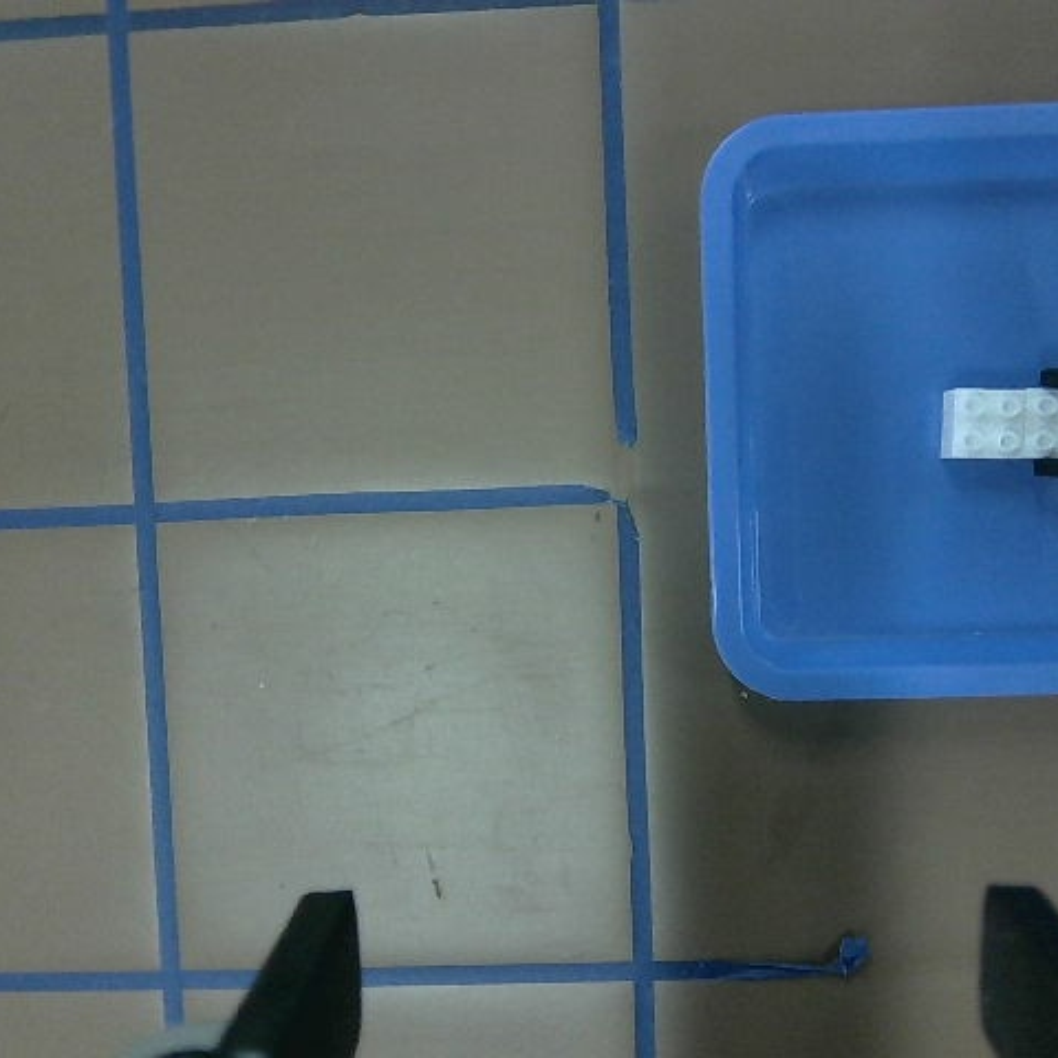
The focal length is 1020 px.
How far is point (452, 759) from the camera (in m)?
0.511
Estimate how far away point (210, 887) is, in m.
0.520
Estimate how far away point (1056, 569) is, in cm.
49.3
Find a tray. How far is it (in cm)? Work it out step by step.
Location: (902, 254)
Edges: (984, 109), (1007, 693)
Apparent size = sqrt((1007 - 984)^2 + (693 - 109)^2) = 584 px
Physical size ≈ 26.1 cm
Distance from the camera = focal length * physical size / apparent size = 1020 * 26.1 / 584 = 45.6 cm
